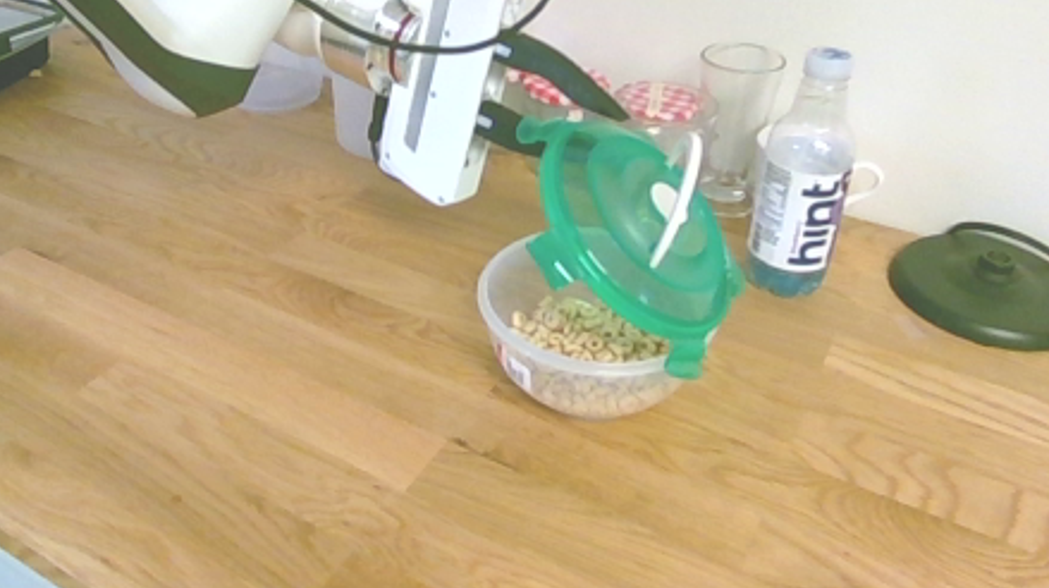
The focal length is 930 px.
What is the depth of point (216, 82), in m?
0.607
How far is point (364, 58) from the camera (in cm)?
65.1
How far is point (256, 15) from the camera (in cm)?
61.3
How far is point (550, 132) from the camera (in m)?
0.616
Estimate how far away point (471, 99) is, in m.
0.638
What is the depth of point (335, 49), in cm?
66.3
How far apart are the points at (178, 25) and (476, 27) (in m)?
0.192
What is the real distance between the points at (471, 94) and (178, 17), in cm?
19.7
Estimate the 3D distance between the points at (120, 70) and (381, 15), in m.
0.175
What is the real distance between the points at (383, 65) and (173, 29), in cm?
15.1
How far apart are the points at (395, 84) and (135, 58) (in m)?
0.185
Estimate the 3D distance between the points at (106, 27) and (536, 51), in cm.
26.8
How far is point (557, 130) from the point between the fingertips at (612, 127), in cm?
3.6
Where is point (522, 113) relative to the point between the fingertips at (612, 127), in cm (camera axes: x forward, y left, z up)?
2.3, 5.7, 1.1
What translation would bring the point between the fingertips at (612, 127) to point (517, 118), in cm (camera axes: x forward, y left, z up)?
2.6, 6.0, 0.8
